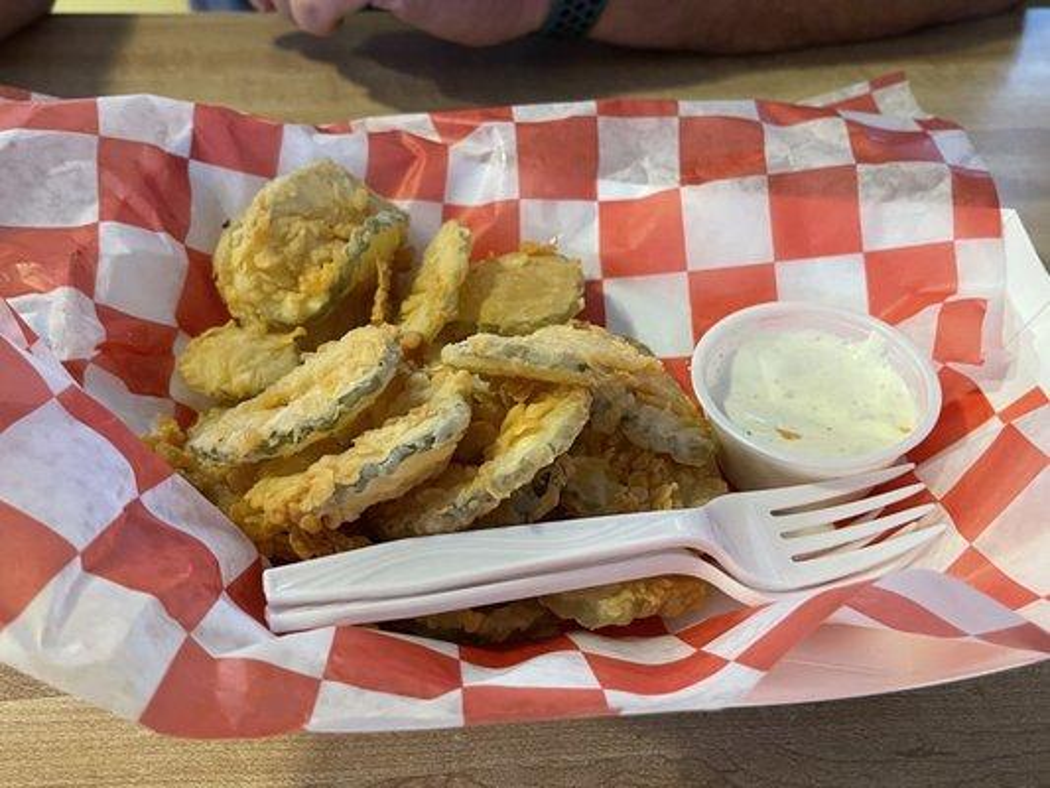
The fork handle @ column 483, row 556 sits 39.5 centimeters from the camera.
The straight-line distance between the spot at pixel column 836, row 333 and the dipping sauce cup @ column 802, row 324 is 1.0 centimeters.
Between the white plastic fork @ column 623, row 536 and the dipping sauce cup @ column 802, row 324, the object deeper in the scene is the dipping sauce cup.
